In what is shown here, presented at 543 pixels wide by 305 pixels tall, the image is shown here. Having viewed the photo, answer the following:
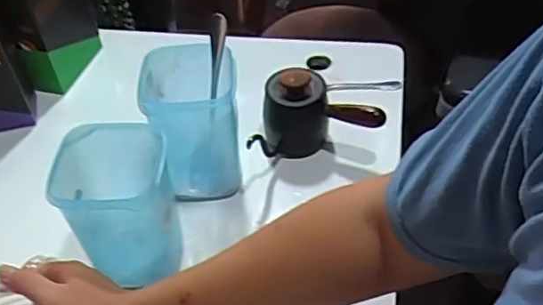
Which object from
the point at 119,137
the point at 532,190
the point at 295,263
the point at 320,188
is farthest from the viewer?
the point at 320,188

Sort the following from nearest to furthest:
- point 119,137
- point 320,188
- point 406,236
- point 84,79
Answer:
point 406,236
point 119,137
point 320,188
point 84,79

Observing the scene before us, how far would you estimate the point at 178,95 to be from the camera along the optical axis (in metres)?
0.670

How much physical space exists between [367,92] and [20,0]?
17.68 inches

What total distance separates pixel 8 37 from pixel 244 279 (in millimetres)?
482

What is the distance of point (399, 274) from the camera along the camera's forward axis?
447 mm

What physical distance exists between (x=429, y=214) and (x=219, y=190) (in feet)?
1.122

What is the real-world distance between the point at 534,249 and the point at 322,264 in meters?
0.215

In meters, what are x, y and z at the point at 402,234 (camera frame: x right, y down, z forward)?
(0.089, 0.056, 0.394)

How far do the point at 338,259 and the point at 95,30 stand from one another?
576 mm

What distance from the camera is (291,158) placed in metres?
0.699

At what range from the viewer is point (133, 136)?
555mm

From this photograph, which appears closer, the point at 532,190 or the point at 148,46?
the point at 532,190

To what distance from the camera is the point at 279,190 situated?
67.8 cm

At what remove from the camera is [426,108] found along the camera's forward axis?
3.913ft

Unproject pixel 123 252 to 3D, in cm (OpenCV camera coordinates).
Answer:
(-14.0, 9.5, 54.0)

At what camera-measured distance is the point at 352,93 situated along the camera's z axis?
0.789 meters

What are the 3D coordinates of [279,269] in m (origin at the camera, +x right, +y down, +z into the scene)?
(0.006, 0.095, 0.463)

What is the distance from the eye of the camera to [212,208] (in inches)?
26.26

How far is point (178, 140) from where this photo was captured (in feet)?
1.945

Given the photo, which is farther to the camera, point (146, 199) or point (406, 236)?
point (146, 199)

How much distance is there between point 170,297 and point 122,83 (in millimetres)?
487

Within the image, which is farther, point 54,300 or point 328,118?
point 328,118
